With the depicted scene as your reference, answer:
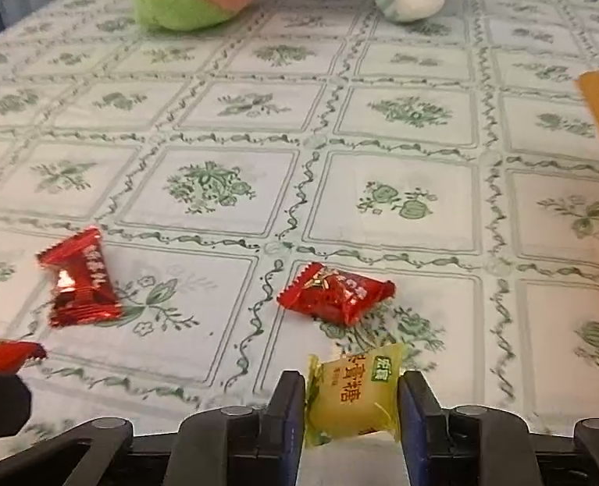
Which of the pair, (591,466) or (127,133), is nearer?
(591,466)

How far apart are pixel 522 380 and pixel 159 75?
34.7 cm

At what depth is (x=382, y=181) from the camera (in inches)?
12.06

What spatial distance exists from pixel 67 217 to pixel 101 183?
0.105 feet

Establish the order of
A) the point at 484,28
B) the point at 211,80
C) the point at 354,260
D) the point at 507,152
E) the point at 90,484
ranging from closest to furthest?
the point at 90,484, the point at 354,260, the point at 507,152, the point at 211,80, the point at 484,28

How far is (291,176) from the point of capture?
31.6 cm

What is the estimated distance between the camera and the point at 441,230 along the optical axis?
0.898 ft

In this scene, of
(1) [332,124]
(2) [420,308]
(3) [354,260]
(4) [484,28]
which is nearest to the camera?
(2) [420,308]

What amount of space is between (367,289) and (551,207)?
0.401 feet

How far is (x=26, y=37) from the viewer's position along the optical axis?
21.68 inches

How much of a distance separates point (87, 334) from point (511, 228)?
20.2cm

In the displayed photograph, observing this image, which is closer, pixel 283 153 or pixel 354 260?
pixel 354 260

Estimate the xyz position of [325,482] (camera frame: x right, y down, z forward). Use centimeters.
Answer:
(0.8, 7.9, 18.2)

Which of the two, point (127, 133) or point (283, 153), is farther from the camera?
point (127, 133)

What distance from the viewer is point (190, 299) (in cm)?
25.2

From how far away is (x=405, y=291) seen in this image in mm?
246

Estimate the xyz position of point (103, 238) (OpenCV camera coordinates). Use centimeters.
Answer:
(-10.1, -0.2, 28.9)

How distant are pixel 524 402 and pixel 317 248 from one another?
0.389 feet

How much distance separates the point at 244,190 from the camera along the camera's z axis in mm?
310

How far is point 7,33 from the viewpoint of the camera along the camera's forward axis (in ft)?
1.888

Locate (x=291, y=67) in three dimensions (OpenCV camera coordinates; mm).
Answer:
(-7, -130, 420)

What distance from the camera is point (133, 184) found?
1.061ft

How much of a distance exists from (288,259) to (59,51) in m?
0.373
